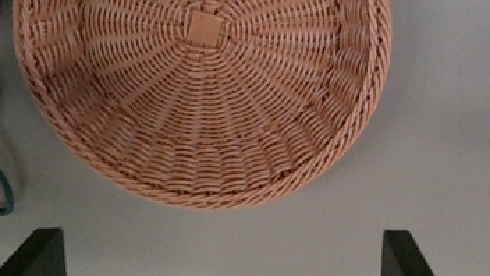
hmm, the basket @ (203,20)... left of my hand or right?

left

Forward distance along the approach axis, fingertips to the basket @ (203,20)?

293 millimeters

